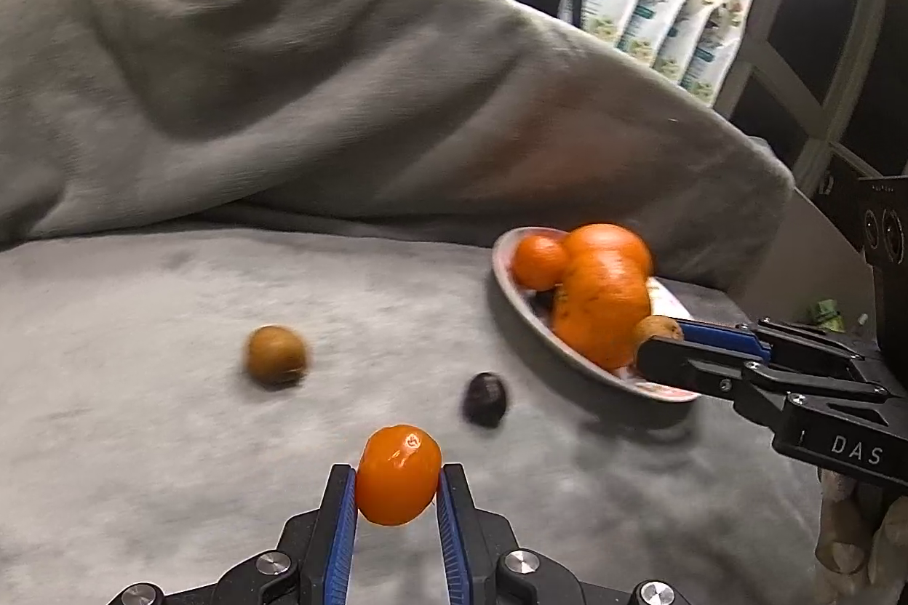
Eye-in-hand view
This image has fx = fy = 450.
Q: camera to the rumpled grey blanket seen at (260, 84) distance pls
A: 0.226 m
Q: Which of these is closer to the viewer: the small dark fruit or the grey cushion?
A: the grey cushion
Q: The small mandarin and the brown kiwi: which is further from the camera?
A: the brown kiwi
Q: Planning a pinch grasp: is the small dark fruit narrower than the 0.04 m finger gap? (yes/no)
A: yes
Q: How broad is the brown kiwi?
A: 0.030 m
